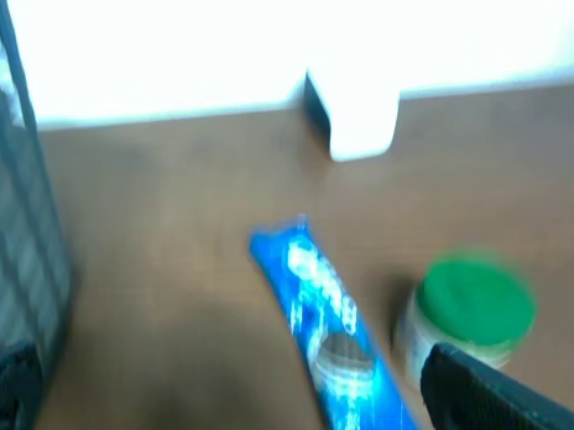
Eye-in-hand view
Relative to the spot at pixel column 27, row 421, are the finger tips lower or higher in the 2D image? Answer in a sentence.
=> The finger tips are higher in the 2D image.
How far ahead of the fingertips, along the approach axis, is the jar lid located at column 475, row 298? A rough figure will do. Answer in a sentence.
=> Moving straight along its axis, the tool tip reaches the level of the jar lid located at column 475, row 298 after 13 cm.
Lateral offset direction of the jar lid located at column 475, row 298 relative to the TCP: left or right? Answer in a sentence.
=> With respect to the fingers, the jar lid located at column 475, row 298 is located on the right.
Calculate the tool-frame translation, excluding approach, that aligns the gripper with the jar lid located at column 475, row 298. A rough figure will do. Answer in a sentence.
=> The sideways and vertical offset from the gripper's axis to the jar lid located at column 475, row 298 is 16 cm right and 8 cm down.
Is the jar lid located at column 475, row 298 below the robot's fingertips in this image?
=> No.
